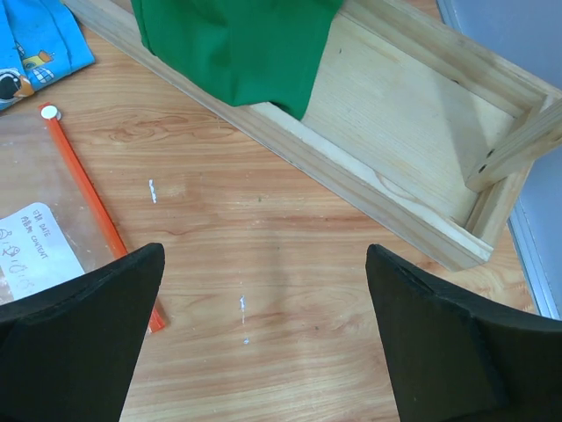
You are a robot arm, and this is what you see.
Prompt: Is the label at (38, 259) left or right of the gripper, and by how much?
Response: 7.7 in left.

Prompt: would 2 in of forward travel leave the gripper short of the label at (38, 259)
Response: Yep.

